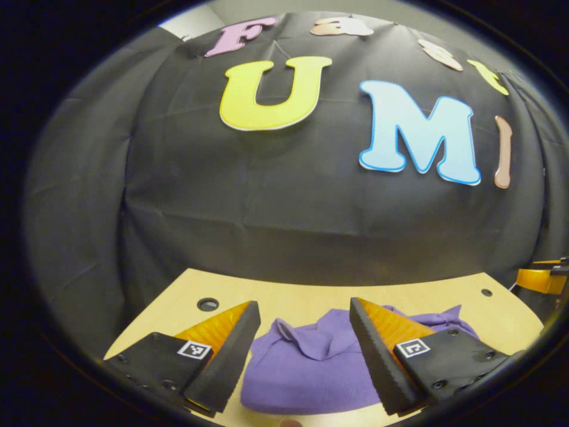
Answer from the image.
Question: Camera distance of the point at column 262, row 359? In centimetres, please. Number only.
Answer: 27.1

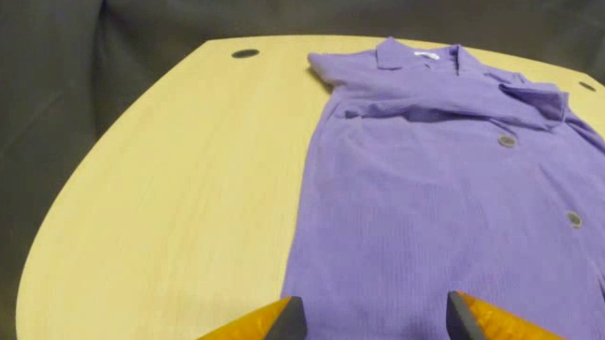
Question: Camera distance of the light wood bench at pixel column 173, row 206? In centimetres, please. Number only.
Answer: 27.7

